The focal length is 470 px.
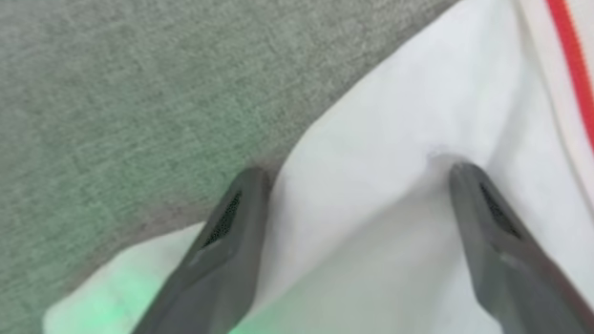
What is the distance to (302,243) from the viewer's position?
0.332ft

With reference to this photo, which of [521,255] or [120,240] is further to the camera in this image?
[120,240]

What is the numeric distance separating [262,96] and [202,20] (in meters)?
0.02

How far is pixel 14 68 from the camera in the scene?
0.342ft

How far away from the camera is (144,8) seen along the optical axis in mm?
100

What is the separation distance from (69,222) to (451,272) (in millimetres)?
81

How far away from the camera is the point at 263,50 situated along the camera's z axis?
10.1 centimetres

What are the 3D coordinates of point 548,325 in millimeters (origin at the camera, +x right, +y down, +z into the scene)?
(36, 23, 67)

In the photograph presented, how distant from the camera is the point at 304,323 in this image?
103mm

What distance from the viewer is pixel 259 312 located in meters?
0.10

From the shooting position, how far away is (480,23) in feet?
0.31

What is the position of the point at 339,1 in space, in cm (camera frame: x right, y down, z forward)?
(0.9, -3.6, 9.9)

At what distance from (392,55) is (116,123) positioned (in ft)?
0.20

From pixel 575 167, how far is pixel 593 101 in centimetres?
1.5

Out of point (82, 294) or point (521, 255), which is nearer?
point (521, 255)

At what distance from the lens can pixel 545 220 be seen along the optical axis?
9.9cm

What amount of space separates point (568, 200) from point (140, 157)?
93mm

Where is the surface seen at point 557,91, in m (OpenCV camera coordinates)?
(0.056, -0.016, 0.095)

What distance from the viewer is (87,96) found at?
104 mm

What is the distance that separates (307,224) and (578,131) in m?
0.06

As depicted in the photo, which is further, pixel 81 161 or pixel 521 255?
pixel 81 161
